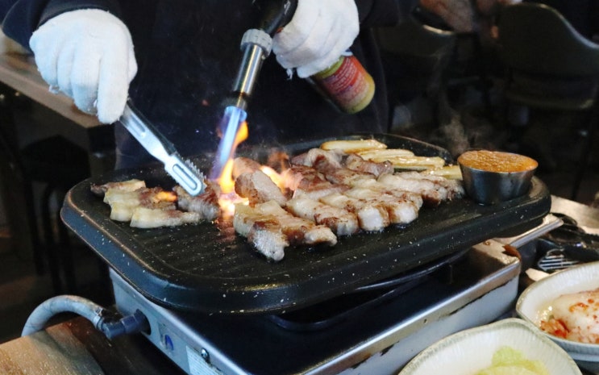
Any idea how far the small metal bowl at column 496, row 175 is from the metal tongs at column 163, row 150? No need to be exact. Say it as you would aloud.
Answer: Three hundred ten millimetres.
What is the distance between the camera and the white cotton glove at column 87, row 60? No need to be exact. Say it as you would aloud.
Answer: Eight hundred four millimetres.
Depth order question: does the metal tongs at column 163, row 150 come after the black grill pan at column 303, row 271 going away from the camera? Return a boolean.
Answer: True
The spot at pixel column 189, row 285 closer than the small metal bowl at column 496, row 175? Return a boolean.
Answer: True
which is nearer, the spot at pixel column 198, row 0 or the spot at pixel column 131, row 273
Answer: The spot at pixel column 131, row 273.
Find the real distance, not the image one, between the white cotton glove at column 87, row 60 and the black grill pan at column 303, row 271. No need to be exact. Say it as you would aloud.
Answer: Two hundred ninety-two millimetres.
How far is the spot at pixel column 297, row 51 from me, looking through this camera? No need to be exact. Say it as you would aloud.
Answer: Nine hundred twenty-nine millimetres.
